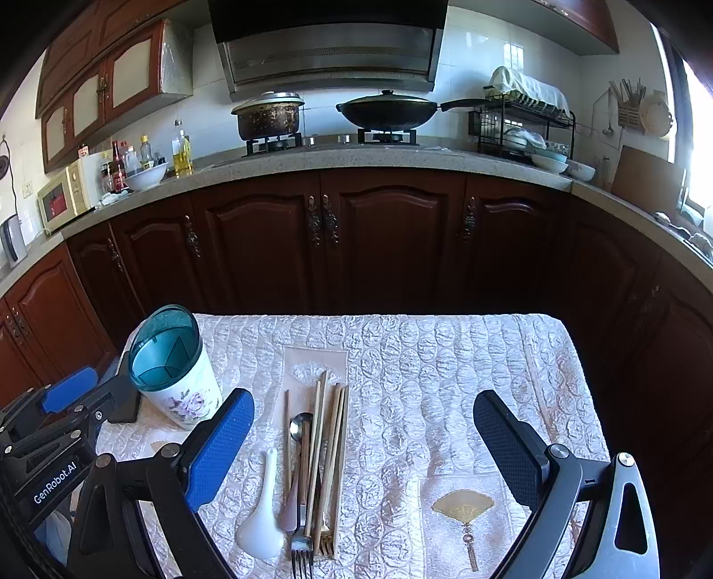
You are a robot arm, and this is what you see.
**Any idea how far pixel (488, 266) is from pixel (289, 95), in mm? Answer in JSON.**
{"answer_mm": 847}

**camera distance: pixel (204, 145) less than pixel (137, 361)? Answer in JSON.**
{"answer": false}

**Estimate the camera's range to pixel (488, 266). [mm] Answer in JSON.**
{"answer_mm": 807}

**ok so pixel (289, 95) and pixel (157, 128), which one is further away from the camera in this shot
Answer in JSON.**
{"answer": "pixel (157, 128)"}

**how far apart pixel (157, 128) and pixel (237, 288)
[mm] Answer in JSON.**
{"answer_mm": 1039}

